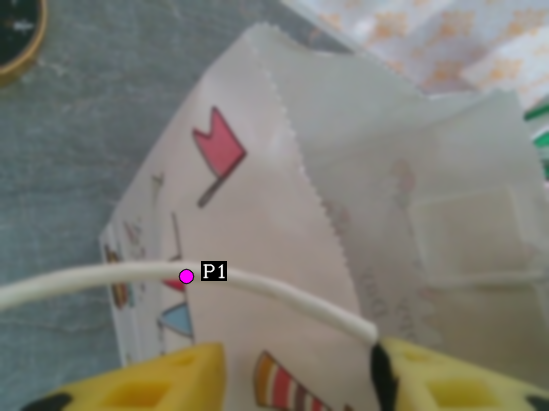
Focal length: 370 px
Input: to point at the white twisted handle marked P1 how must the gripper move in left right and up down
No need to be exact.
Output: left by 28 mm, up by 20 mm
